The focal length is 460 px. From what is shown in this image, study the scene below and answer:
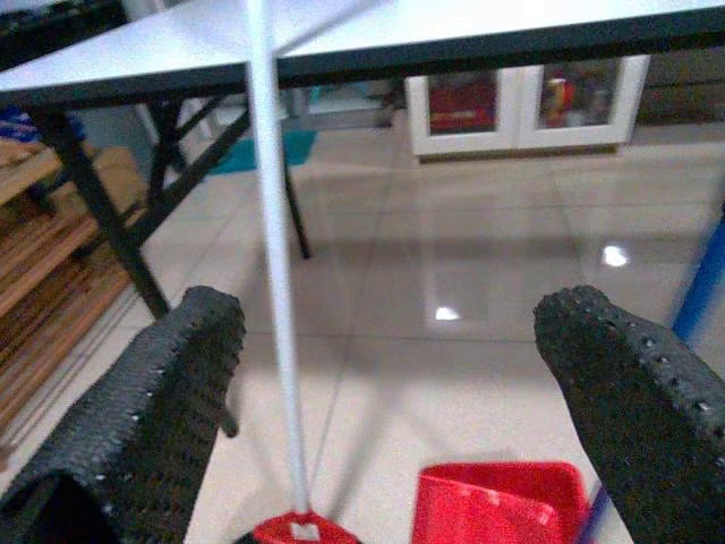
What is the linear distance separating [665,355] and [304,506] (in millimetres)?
646

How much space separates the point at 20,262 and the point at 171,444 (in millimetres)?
1302

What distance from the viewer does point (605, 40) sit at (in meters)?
0.343

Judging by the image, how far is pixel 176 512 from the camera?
69 millimetres

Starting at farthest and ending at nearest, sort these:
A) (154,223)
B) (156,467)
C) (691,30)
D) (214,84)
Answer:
(154,223) → (214,84) → (691,30) → (156,467)

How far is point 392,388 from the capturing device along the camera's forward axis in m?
0.944

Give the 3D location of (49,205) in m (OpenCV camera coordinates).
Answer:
(-0.845, -0.164, 1.217)

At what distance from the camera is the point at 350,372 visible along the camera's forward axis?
988 mm

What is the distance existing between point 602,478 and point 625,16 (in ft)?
1.215

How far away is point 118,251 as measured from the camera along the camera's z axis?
2.181ft

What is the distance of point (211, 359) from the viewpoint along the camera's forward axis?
0.272 feet

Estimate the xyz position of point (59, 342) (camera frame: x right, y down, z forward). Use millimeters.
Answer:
(-727, 184, 1082)

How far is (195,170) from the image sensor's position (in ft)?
2.644

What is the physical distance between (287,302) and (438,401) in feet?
1.700

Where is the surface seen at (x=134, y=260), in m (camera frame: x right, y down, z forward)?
(-0.343, -0.009, 0.682)

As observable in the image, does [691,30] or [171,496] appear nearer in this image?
[171,496]

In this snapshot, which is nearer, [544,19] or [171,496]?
[171,496]

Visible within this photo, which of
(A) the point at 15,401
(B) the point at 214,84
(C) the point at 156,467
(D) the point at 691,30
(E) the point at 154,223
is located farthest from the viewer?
(A) the point at 15,401

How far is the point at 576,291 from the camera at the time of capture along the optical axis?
0.304ft

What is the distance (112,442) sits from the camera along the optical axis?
5.6 cm

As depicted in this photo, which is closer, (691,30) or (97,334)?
(691,30)

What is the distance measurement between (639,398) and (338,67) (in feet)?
1.257
